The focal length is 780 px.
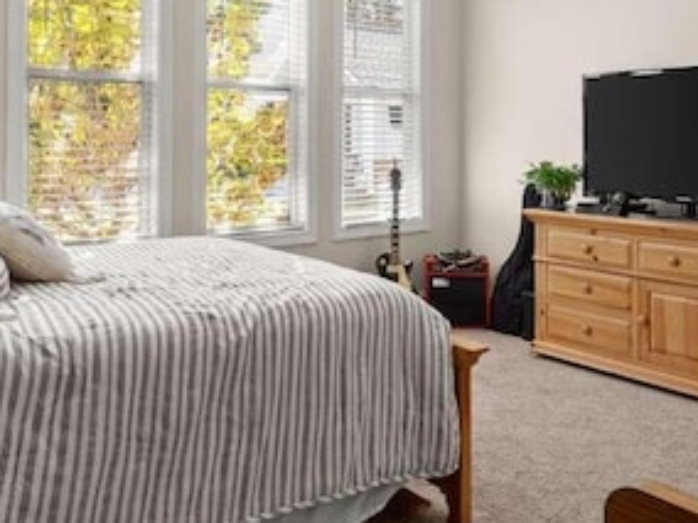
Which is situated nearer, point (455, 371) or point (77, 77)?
point (455, 371)

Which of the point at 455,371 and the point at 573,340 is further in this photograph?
the point at 573,340

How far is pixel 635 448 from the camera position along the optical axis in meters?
3.26

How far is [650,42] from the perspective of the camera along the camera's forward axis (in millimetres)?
4317

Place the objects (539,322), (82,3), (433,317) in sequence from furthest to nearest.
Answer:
(539,322) > (82,3) > (433,317)

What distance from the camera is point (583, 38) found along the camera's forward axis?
4662 millimetres

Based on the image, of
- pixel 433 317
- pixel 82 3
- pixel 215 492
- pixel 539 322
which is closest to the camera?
pixel 215 492

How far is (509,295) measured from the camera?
5026 mm

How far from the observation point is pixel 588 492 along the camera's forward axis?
2.86 meters

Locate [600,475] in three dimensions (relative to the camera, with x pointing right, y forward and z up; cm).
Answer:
(94, 300, -78)

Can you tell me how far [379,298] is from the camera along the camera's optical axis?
7.86ft

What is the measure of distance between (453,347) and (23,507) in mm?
1285

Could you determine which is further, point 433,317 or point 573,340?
point 573,340

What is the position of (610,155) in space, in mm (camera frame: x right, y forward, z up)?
(1462, 4304, 597)

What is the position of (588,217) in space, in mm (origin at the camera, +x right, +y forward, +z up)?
(1289, 4182, 247)

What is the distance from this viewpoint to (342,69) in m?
4.87

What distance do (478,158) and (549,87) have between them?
2.50 feet

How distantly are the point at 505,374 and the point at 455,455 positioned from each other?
69.9 inches

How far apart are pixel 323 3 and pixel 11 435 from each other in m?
3.56

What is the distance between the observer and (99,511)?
190 cm

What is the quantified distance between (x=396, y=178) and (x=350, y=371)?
281 cm

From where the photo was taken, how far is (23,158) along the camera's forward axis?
3.70 metres

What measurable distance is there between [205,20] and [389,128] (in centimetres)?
153
